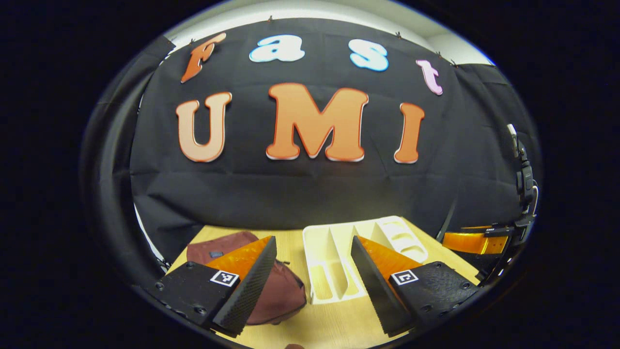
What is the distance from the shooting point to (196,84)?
0.379 metres

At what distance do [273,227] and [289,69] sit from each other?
0.747 meters

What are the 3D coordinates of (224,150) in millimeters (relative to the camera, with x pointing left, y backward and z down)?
(314, -512, -118)

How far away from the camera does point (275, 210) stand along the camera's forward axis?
64.4cm

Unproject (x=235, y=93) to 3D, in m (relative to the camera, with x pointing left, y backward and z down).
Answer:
(0.260, -0.428, -0.340)

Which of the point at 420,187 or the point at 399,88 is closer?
the point at 399,88

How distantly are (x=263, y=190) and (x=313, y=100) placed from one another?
16.93 inches

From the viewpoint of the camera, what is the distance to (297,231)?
2.276 ft

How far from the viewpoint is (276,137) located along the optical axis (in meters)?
0.514

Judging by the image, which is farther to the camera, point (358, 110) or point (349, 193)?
point (349, 193)

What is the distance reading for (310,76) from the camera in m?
0.431

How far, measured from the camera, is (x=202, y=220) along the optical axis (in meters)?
0.634

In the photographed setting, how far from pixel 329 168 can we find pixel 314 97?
304mm

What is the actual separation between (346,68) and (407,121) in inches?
14.28

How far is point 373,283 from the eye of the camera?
0.075m

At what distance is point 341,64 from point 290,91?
234mm

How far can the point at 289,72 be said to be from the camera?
0.417 m

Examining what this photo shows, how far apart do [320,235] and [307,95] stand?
0.530 meters

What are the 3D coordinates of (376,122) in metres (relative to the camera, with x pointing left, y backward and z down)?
(-0.265, -0.527, -0.242)

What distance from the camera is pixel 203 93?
0.404 metres

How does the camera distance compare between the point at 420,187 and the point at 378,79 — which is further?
the point at 420,187
